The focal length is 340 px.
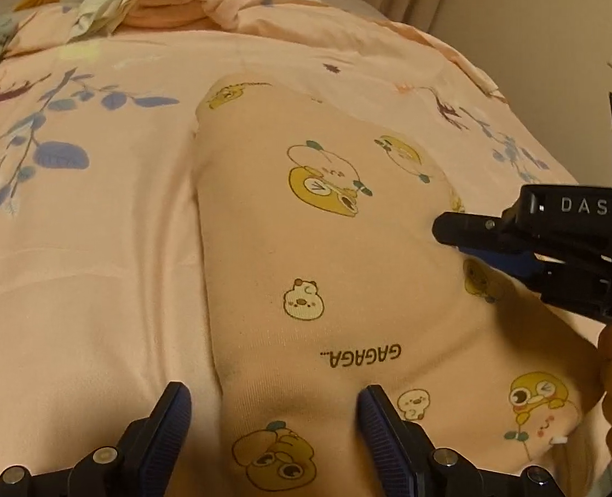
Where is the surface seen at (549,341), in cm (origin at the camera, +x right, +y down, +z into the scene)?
(12.5, 4.0, 13.5)

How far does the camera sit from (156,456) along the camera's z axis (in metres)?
0.07

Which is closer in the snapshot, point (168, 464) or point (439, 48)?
point (168, 464)

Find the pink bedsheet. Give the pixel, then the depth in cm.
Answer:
[31, 285], 10.9 cm

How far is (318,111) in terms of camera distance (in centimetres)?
18.3

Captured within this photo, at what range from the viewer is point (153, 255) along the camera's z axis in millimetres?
136

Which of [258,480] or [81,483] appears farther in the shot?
[258,480]

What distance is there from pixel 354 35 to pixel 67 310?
0.66 metres

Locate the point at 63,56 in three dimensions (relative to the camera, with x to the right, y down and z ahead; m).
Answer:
(-0.308, -0.279, 0.315)

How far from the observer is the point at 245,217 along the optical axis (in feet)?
0.40

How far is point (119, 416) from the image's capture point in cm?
8.7

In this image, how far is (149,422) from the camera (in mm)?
78

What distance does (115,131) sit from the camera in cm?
20.5

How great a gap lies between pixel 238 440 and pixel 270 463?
1.2cm

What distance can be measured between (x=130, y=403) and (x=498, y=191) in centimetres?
36.2

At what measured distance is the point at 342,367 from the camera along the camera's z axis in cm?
10.3

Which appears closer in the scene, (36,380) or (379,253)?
(36,380)

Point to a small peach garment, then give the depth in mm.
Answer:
(332, 258), 120 mm

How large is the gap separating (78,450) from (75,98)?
30.4 cm
